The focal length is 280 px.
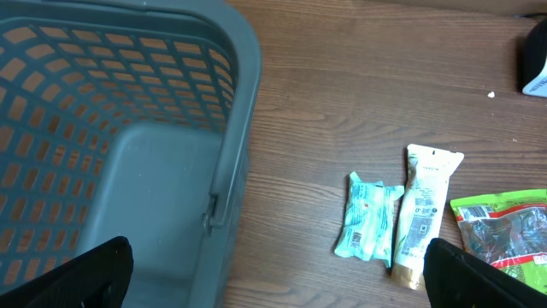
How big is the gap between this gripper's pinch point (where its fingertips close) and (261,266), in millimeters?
359

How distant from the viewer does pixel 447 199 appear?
43.5cm

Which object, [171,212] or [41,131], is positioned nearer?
[41,131]

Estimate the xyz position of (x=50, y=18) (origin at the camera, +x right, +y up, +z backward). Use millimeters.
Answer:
(-206, 125, -252)

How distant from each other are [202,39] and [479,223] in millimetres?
431

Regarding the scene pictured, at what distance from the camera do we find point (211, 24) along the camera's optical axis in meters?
0.219

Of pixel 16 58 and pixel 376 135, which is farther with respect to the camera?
pixel 376 135

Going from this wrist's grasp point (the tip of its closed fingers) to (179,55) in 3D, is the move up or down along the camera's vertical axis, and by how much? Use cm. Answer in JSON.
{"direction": "up", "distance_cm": 13.1}

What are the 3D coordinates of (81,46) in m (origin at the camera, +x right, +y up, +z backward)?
(-0.198, 0.111, -0.282)

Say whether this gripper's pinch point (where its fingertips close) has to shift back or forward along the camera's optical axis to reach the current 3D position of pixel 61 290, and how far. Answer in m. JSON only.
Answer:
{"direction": "back", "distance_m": 0.031}

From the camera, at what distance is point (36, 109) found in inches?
12.57

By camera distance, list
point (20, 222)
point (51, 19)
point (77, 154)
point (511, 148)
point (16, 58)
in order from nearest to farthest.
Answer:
point (51, 19) → point (16, 58) → point (20, 222) → point (77, 154) → point (511, 148)

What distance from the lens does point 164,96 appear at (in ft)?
1.191

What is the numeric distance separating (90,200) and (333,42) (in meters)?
0.494

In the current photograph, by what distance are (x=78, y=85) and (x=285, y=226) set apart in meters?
0.345

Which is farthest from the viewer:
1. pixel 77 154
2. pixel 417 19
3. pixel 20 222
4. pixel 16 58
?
pixel 417 19

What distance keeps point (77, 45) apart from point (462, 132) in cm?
55.4

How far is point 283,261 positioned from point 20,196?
0.346m

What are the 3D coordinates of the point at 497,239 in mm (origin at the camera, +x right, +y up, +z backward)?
(311, -119, -384)

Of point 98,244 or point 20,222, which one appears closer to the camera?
point 20,222

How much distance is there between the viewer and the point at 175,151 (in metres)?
0.454

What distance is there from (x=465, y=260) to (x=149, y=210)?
43.8 cm

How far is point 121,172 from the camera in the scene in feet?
1.469

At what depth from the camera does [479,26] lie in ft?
1.682

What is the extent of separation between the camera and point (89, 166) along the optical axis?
1.346 ft

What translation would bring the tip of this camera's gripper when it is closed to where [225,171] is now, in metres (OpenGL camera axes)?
(-0.031, 0.023, -0.085)

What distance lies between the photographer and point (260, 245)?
1.426 ft
